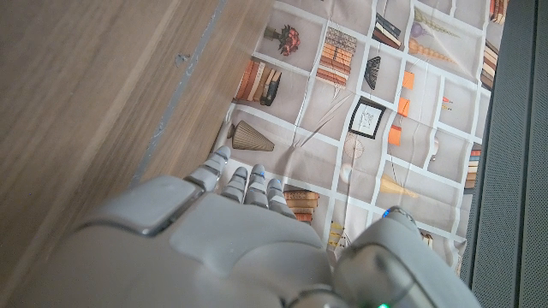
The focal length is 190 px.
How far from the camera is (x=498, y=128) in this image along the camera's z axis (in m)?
1.24

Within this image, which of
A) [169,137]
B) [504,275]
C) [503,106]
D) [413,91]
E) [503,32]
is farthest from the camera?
[503,106]

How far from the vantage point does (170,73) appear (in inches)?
8.91

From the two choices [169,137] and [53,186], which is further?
[169,137]

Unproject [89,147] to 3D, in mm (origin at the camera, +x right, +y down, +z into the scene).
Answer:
(-156, -10, 158)

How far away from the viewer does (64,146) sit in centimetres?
13.9

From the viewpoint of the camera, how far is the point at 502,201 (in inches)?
43.10

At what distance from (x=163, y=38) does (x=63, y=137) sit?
0.12m

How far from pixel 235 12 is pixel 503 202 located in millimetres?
1627

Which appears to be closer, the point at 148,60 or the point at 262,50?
the point at 148,60

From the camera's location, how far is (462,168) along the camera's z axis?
0.65 m

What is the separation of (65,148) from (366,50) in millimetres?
745

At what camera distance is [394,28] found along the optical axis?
25.93 inches

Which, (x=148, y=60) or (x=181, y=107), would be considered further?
(x=181, y=107)

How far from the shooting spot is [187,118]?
0.31m

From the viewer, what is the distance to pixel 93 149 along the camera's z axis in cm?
16.2

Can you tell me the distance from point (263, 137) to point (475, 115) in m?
0.76

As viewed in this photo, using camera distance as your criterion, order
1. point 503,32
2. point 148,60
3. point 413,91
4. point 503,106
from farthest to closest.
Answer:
point 503,106 → point 503,32 → point 413,91 → point 148,60

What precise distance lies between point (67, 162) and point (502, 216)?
1718 millimetres

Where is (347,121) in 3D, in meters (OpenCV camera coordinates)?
(0.219, -0.116, 0.600)

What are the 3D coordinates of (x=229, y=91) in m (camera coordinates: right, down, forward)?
(-0.122, -0.164, 0.485)

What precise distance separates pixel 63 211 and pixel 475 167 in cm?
98.9

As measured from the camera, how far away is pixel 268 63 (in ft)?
1.89
